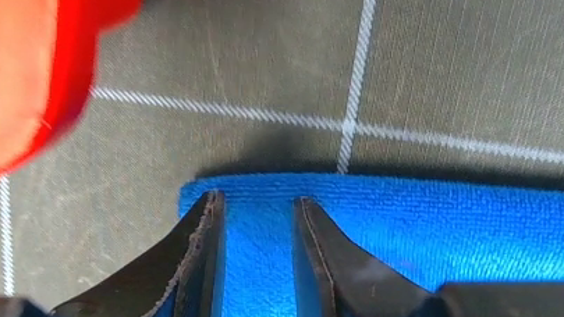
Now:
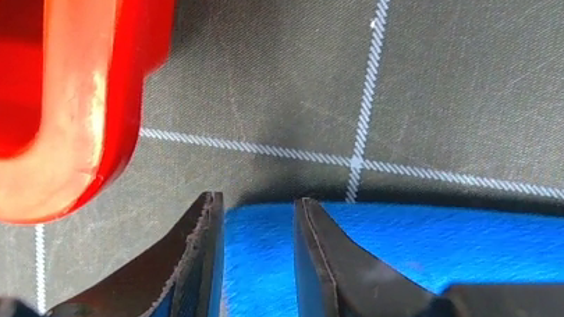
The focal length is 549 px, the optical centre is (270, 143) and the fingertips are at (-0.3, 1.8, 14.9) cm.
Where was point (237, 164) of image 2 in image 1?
[218, 130]
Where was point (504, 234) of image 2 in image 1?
[507, 212]
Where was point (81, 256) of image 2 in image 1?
[51, 232]
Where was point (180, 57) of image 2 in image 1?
[154, 11]
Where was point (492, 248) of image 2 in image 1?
[492, 227]
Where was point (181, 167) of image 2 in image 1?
[158, 134]
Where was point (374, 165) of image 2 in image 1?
[368, 130]
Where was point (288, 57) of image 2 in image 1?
[274, 9]
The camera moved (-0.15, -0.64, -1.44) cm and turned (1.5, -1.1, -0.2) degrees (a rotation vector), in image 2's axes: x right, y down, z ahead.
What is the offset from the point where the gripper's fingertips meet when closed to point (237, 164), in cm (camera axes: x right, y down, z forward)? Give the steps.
Same point in image 1: (218, 130)
Lens distortion: small
With the camera's turn undone = (218, 130) rotated by (-1.5, 1.1, 0.2) degrees = (229, 144)
Shift in y = 144 - 164 = -20 px
Pixels from centre = 144 - 143 = 1 px
Depth = (focal length * move down - pixels from centre * move ahead) / shift = (549 * (-0.64) - 1 * (-1.44)) / (-20) = (-351.36 - (-1.44)) / (-20) = -349.92 / (-20) = 17.5 cm
Right of the camera = (x - centre x) * depth / focal length = (237 - 270) * 17.5 / 549 = -1.1 cm
Down from the camera = (y - centre y) * depth / focal length = (164 - 143) * 17.5 / 549 = 0.7 cm
From the fingertips = (right, down, depth) - fingertips = (-1.1, 0.7, 17.5) - (-0.3, 1.8, 14.9) = (-0.8, -1.1, 2.6) cm
Between the fingers? no
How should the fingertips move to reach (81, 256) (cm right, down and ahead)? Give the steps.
Same point in image 1: (51, 232)
Lens distortion: small
With the camera's turn undone = (51, 232) rotated by (-1.5, 1.1, 0.2) degrees = (62, 245)
Shift in x = 62 - 81 = -19 px
Pixels from centre = 62 - 270 = -208 px
Depth = (focal length * move right - pixels from centre * move ahead) / shift = (549 * (-0.15) - (-208) * (-1.44)) / (-19) = (-82.35 - 299.52) / (-19) = -381.87 / (-19) = 20.1 cm
Right of the camera = (x - centre x) * depth / focal length = (81 - 270) * 20.1 / 549 = -6.9 cm
Down from the camera = (y - centre y) * depth / focal length = (256 - 143) * 20.1 / 549 = 4.1 cm
From the fingertips = (right, down, depth) - fingertips = (-6.9, 4.1, 20.1) - (-0.3, 1.8, 14.9) = (-6.6, 2.3, 5.2) cm
Between the fingers? no
